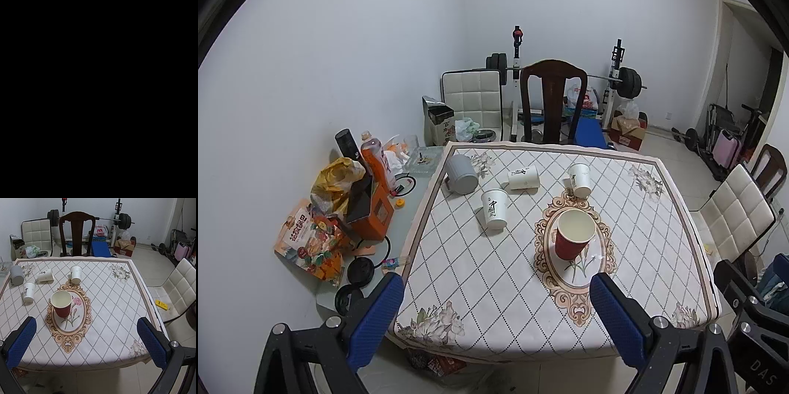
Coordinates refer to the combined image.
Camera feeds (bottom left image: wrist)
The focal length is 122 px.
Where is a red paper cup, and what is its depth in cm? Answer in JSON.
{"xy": [62, 304], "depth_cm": 45.8}
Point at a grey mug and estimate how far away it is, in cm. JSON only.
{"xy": [17, 275], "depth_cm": 60.3}
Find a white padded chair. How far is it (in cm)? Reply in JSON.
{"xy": [183, 287], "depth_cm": 85.1}
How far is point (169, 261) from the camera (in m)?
2.432
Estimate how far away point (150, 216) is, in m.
2.179
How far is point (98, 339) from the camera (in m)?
0.465
